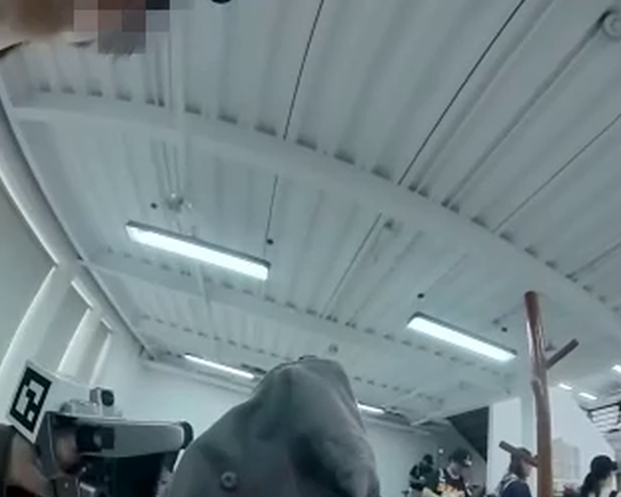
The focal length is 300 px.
* **3D distance between the spot at pixel (262, 328) and the spot at pixel (150, 370) (metres):** 2.55
* **distance from camera to the spot at pixel (184, 362) (metres):** 4.97
* **distance camera to the spot at pixel (392, 444) (metres):** 4.14
* **true distance the spot at pixel (276, 284) to the spot at pixel (184, 362) (metres):** 3.07
* **the spot at pixel (264, 236) camera distance (metres):** 2.58
* **spatial distance the spot at pixel (560, 192) to the spot at pixel (392, 444) (metres):** 4.48
* **viewer distance to the spot at pixel (276, 284) (metres):** 3.11
